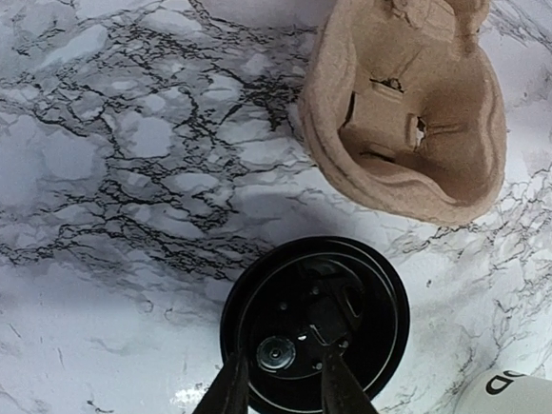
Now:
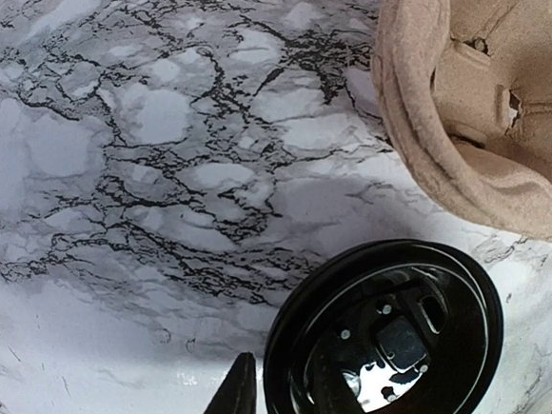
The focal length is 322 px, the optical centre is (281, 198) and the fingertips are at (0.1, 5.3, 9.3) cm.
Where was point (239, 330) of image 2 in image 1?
[206, 301]
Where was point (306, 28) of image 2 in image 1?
[260, 73]
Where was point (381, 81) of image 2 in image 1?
[303, 115]
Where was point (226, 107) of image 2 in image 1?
[199, 132]
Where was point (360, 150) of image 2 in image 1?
[297, 165]
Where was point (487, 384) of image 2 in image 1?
[401, 354]
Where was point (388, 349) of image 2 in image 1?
[317, 322]
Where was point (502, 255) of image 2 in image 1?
[418, 247]
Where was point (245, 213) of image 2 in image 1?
[211, 210]
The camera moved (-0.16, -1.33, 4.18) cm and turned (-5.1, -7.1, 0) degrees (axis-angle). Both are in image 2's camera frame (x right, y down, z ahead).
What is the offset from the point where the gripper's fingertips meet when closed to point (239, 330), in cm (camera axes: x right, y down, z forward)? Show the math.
Match in image 1: (206, 301)
Lens distortion: small
Corrected for the turn = (206, 301) rotated by (5.1, 7.1, 0) degrees = (248, 268)
Shift in y = 268 − 330 = -62 px
Pixels from centre = 268 − 198 = 70 px
Depth = (focal length × move down − pixels from centre × move ahead) / shift = (322 × (-1.33) − 70 × 4.18) / (-62) = (-428.26 − 292.6) / (-62) = -720.86 / (-62) = 11.6 cm
Right of the camera ≈ -1.6 cm
Down from the camera ≈ 5.1 cm
From the fingertips = (right, down, depth) − fingertips = (-1.6, 5.1, 11.6) − (0.1, 5.3, 9.3) = (-1.7, -0.2, 2.3) cm
Between the fingers? no
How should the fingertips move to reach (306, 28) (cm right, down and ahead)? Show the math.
Match in image 1: (260, 73)
Lens distortion: too large to triangulate
Depth by eye ≈ 11.5 cm
Right of the camera ≈ 1.0 cm
Down from the camera ≈ -6.7 cm
From the fingertips = (right, down, depth) − fingertips = (1.0, -6.7, 11.5) − (0.1, 5.3, 9.3) = (0.9, -12.0, 2.2) cm
Between the fingers? no
